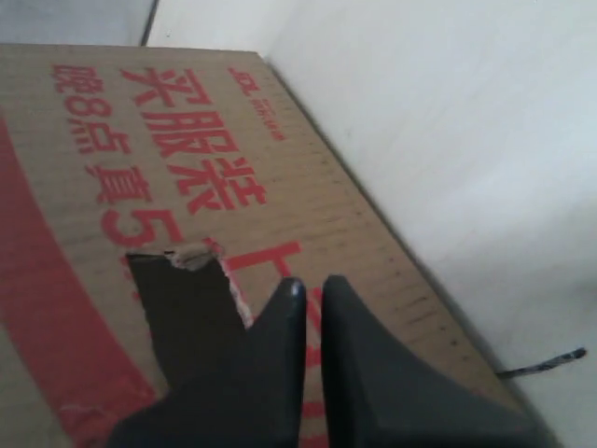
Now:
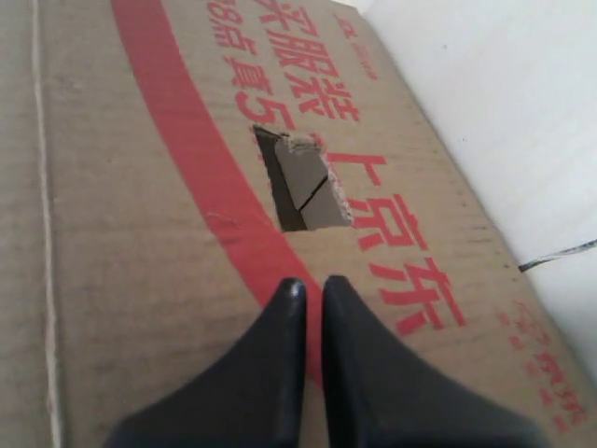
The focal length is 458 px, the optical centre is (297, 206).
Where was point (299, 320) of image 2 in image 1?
on the gripper
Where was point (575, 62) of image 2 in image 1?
[477, 168]
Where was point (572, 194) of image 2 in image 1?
[490, 313]
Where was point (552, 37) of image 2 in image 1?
[452, 137]
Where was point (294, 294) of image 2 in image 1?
on the gripper
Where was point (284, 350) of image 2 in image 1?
on the gripper
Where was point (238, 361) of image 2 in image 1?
on the gripper
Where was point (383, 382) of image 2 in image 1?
on the gripper
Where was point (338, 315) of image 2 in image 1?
on the gripper
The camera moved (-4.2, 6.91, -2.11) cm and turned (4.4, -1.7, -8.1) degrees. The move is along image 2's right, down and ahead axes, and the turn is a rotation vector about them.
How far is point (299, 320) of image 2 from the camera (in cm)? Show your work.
In image 1: it moves with the camera, so can't triangulate
Depth ≈ 9.4 cm
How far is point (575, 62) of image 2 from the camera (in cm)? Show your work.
In image 1: (477, 168)
Lens distortion: small
Corrected for the turn = (477, 168) rotated by (-4.4, 1.7, 8.1) degrees = (494, 230)
Parallax in y = 230 - 62 = 168 px
Pixels from centre = 230 - 206 = 24 px
Depth = (focal length × move down - pixels from centre × move ahead) / parallax = (458 × 6.91 - 24 × (-2.11)) / 168 = (3164.78 - (-50.64)) / 168 = 3215.42 / 168 = 19.1 cm
